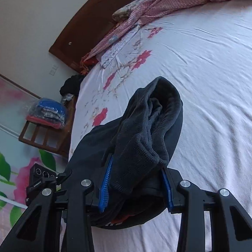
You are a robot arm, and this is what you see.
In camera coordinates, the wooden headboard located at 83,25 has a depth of 1.31 metres.
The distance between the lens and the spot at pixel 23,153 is 1.13 metres.
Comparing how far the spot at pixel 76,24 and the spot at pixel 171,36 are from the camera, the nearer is the spot at pixel 171,36.
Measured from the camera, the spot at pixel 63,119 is 1.28 metres away.
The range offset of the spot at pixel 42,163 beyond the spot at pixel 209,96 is 1.04 metres.
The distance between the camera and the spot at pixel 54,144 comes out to 1.27 metres.
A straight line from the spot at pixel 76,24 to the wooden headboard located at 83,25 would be 0.11 metres long.
